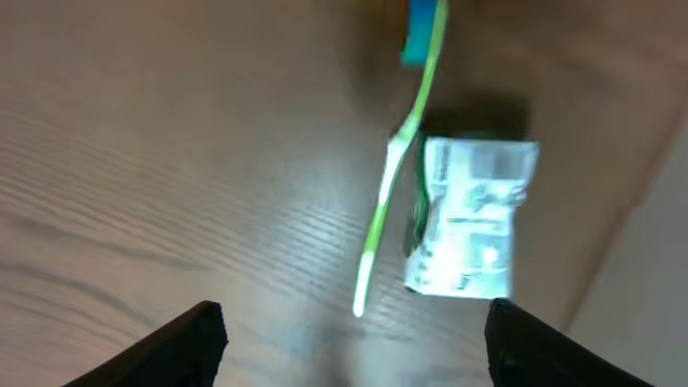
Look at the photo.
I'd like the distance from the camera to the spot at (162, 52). 0.191 m
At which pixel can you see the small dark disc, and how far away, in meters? No small dark disc in view
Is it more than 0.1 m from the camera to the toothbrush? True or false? True
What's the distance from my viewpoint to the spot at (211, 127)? 0.201 m
